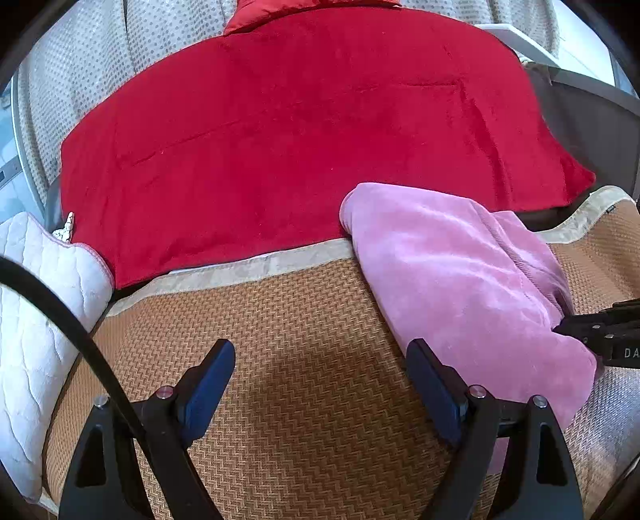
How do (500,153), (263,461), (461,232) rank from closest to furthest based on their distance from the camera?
(263,461), (461,232), (500,153)

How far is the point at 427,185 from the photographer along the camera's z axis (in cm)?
37.3

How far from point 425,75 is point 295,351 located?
548 millimetres

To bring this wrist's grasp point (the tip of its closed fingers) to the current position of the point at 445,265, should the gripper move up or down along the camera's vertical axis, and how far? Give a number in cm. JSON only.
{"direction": "up", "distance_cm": 4.3}

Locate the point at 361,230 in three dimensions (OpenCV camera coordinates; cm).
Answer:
(4.7, -4.9, 26.7)

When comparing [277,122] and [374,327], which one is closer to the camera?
[374,327]

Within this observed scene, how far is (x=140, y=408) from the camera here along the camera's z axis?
5.9cm

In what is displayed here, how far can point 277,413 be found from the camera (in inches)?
7.27

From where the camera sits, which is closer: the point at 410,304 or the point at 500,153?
the point at 410,304

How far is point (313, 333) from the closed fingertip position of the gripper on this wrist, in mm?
119

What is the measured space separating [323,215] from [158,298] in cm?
30.0

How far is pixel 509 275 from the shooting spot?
17.0 centimetres

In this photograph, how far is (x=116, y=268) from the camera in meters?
0.398

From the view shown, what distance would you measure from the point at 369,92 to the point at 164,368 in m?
0.539

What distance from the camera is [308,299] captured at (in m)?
0.286

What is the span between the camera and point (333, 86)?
14.35 inches

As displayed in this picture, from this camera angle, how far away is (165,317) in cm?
29.1

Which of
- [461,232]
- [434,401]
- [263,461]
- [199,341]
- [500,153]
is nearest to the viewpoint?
[434,401]

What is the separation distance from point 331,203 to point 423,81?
33.4 cm

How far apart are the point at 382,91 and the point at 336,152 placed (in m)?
0.166

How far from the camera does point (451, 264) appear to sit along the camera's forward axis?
0.609 ft

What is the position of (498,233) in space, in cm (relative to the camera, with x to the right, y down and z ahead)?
(19.3, -4.4, 21.1)

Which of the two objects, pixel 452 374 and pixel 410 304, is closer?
pixel 452 374

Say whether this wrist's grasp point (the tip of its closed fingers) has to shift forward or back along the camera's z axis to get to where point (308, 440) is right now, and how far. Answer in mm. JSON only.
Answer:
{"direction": "forward", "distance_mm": 33}

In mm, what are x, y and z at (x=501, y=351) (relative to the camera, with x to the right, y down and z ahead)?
(108, 45, 111)

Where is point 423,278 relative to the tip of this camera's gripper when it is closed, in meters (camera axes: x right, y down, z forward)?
(0.083, -0.031, 0.054)

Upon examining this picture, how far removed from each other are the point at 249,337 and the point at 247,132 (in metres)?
0.360
